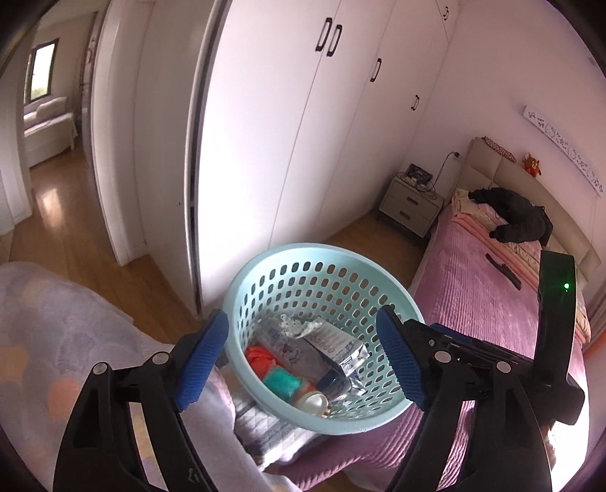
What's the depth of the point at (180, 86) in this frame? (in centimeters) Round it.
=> 38
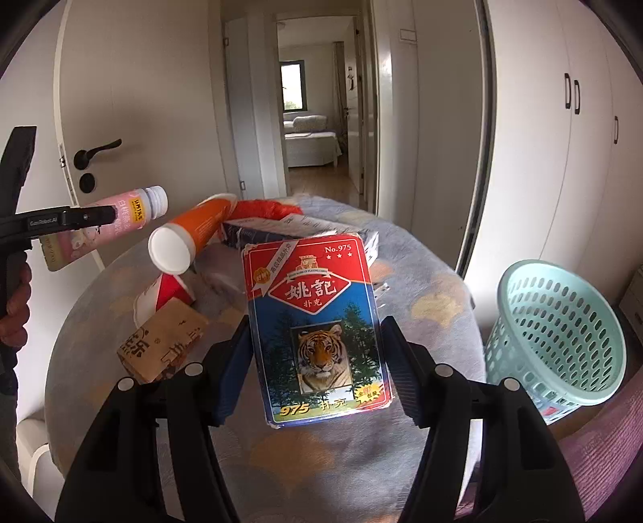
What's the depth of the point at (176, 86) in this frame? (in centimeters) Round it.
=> 64
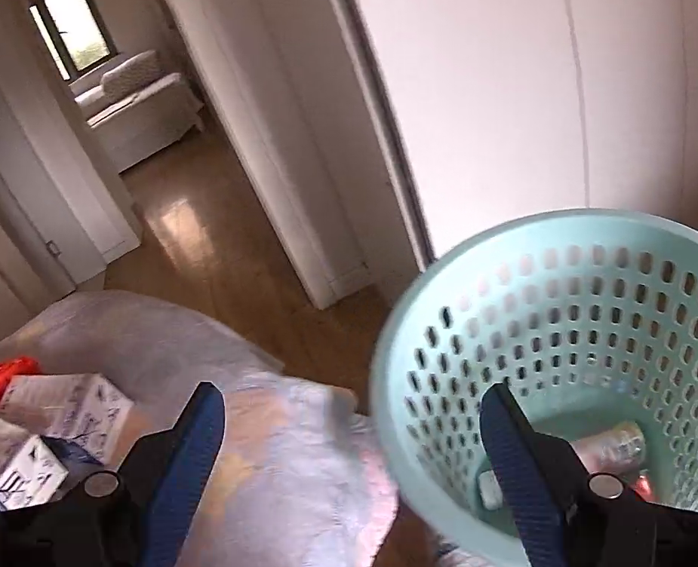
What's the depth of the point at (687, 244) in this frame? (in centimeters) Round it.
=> 27
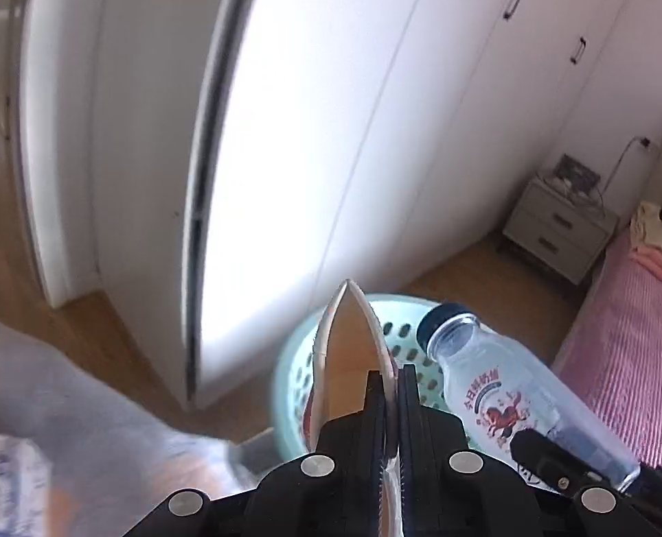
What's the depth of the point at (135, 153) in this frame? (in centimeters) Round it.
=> 73
